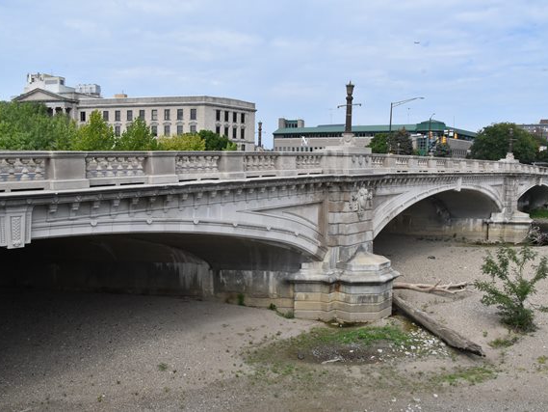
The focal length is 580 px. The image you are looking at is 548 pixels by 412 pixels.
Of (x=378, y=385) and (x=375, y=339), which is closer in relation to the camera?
(x=378, y=385)

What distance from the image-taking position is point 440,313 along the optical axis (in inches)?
874

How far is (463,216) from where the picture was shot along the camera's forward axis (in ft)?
150

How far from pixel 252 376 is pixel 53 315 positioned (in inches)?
321

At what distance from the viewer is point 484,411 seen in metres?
14.2

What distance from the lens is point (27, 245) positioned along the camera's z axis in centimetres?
2234

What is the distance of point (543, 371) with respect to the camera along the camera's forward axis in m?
16.6

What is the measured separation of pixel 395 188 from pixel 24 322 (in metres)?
16.1

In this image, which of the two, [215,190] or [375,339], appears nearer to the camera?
[215,190]

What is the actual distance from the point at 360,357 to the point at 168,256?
8.31m

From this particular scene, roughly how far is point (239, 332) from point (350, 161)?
7.39 m

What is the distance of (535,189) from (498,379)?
179ft

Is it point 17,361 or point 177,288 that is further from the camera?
point 177,288

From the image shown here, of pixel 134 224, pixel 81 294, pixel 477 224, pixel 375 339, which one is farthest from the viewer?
pixel 477 224

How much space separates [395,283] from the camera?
2599 centimetres

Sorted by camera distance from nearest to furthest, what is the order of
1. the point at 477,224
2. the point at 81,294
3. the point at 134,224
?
1. the point at 134,224
2. the point at 81,294
3. the point at 477,224

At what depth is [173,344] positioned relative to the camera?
17904 millimetres

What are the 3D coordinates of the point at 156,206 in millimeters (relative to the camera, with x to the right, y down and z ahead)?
(-2929, 24, 14582)

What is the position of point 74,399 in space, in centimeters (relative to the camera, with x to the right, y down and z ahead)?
(-488, 474, 1434)

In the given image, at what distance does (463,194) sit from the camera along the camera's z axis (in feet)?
139

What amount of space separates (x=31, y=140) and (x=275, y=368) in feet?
92.8

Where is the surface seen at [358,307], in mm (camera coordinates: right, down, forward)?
(3069, 3661, 21068)

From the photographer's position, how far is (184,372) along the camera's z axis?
53.0 ft
